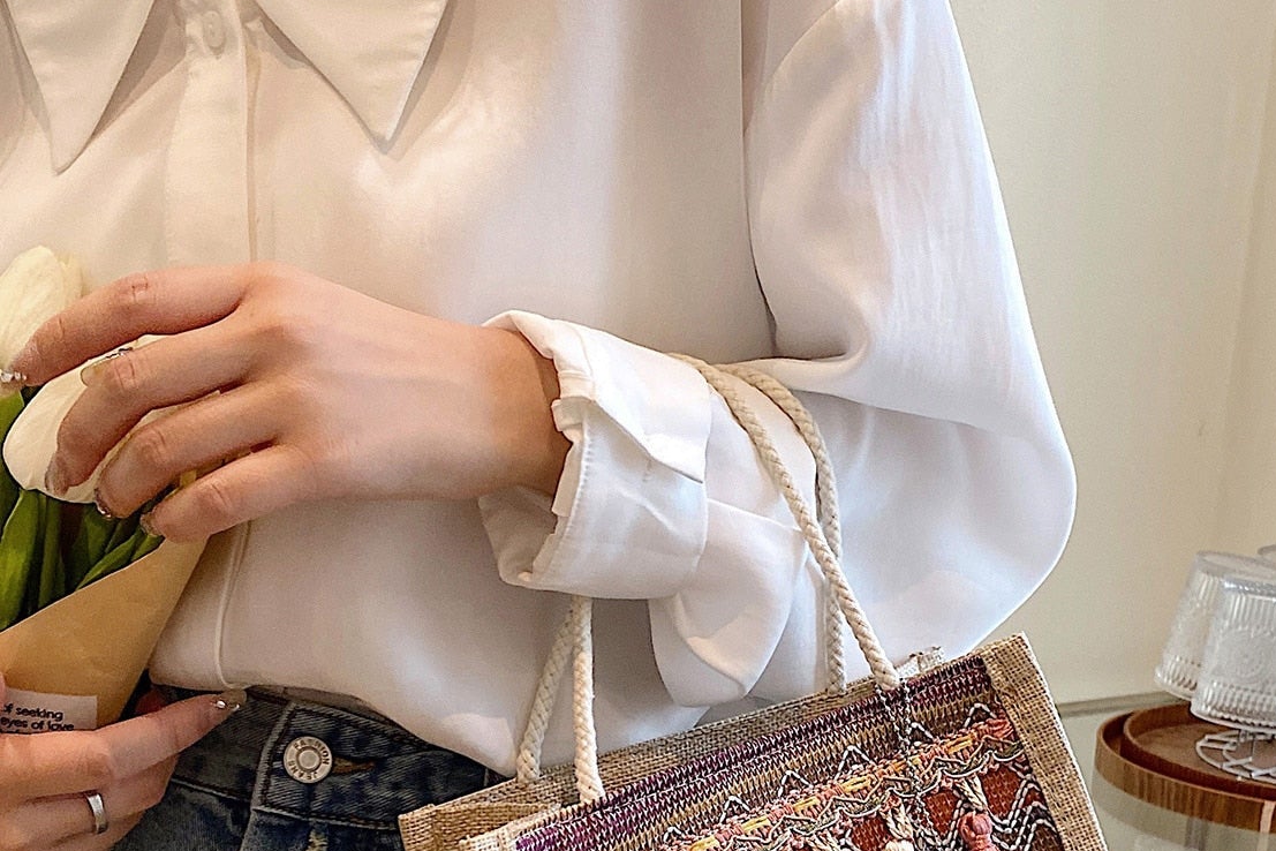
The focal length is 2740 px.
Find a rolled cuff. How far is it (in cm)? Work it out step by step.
Position in the image: (610, 471)
Edge pixels: (599, 596), (621, 339)
Apparent size = √((621 - 599)² + (596 - 339)²) = 258 px
Actual size ≈ 10.2 cm
Depth = focal length × actual size / apparent size = 2740 × 10.2 / 258 = 108.3 cm
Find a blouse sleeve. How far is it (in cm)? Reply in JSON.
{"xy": [852, 358], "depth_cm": 114.1}
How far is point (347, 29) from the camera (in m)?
1.130
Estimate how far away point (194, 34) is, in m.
1.175
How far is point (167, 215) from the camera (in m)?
1.155
